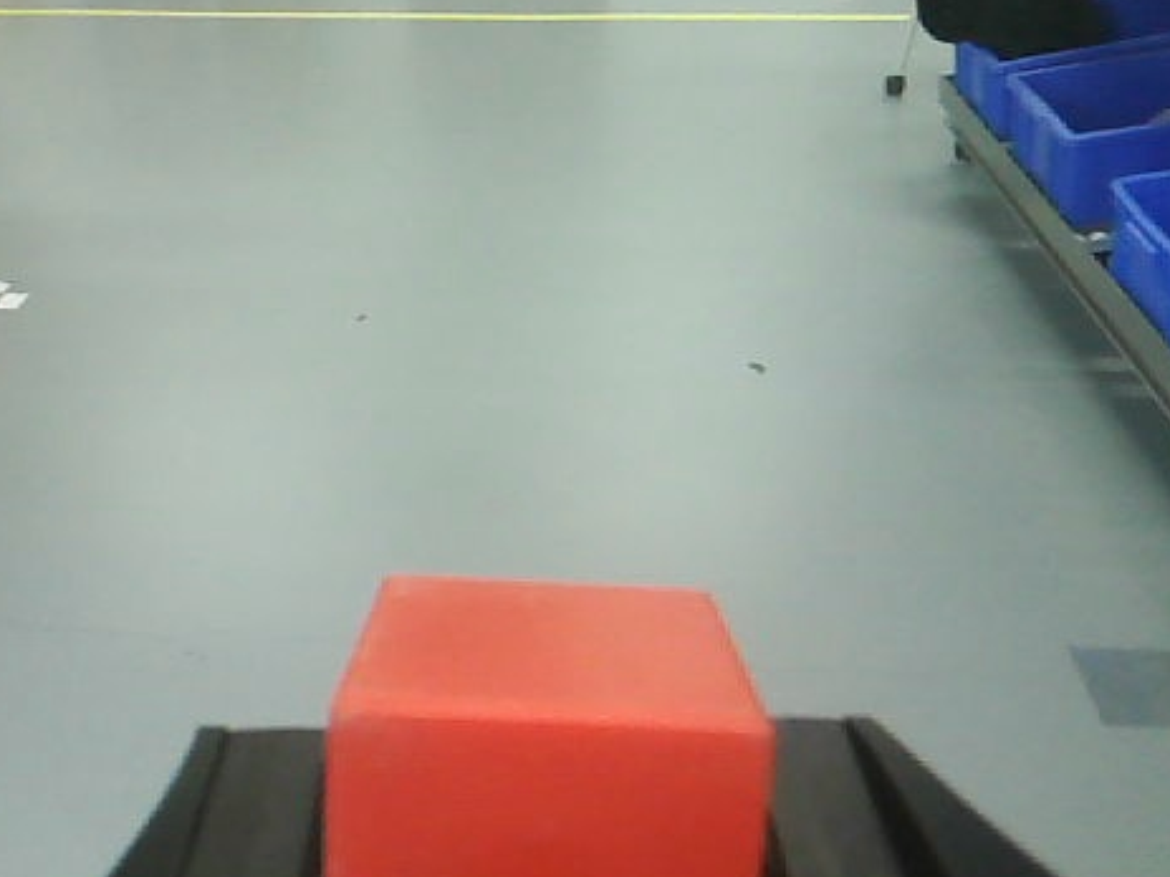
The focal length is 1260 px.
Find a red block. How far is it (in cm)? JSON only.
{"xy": [552, 751], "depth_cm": 9.3}
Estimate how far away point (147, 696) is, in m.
1.531
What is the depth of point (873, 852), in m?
0.099
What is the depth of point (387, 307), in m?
2.324
